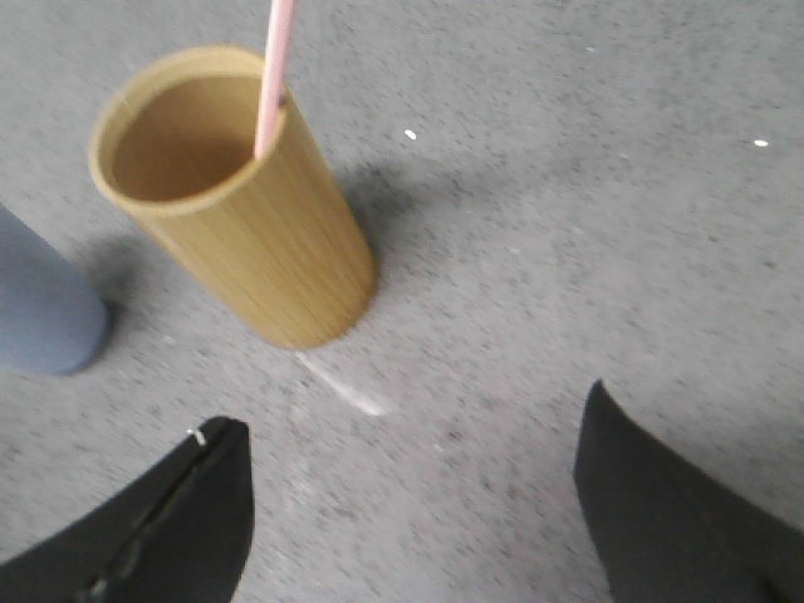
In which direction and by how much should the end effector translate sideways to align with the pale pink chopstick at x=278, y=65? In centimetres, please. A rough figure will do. 5 left
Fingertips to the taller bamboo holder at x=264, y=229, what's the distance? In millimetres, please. 146
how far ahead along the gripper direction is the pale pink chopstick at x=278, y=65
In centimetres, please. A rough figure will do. 13
